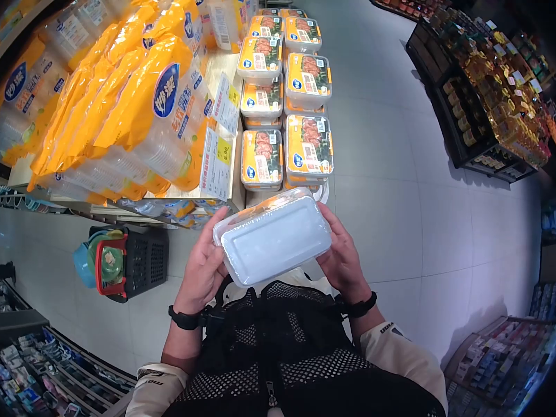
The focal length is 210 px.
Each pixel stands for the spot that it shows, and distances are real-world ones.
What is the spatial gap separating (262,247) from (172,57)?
0.367 m

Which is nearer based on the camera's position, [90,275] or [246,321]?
[246,321]

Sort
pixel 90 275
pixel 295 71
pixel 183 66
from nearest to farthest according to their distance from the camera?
pixel 183 66 < pixel 295 71 < pixel 90 275

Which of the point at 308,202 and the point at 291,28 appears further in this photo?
the point at 291,28

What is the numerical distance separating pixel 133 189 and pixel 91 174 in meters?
0.119

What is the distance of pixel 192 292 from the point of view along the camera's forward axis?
0.978ft

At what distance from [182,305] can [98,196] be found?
417mm

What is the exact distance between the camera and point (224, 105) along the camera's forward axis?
459 mm

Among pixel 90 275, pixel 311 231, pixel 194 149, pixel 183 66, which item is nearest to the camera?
pixel 311 231

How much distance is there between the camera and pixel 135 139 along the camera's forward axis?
25.8 centimetres

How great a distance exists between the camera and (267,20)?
1.731 feet

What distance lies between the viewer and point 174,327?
0.309 m

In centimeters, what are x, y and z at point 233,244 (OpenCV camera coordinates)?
(-5.7, 4.6, 26.8)

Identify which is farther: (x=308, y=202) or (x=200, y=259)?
(x=200, y=259)

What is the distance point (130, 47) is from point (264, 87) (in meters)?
0.389

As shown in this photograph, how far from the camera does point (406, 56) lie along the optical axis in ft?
6.276

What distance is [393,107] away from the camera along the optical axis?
5.555ft

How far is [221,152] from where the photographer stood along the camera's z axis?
0.458 m

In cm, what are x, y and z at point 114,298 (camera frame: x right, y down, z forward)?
(-73.0, 41.1, 69.4)

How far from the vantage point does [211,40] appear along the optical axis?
1.789 feet

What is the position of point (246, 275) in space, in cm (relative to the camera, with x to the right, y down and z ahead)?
(-4.1, 8.8, 26.9)

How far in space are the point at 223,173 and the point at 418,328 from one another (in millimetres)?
2299

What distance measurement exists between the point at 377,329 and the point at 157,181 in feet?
1.844
